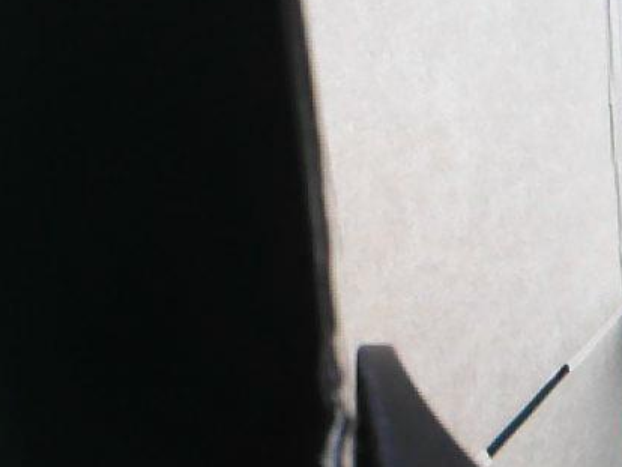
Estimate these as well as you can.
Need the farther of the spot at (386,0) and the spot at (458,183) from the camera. the spot at (458,183)
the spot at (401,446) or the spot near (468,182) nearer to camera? the spot at (401,446)
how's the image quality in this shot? it's soft and grainy, with the left side almost completely black and the right side bright.
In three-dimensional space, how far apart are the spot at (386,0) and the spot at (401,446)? 4.9 in
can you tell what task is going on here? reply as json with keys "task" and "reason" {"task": "unclear", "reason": "a big dark shape blocks much of the view and no clear action can be seen"}
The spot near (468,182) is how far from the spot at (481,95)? 1.0 in
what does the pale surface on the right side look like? plain off-white, faintly mottled
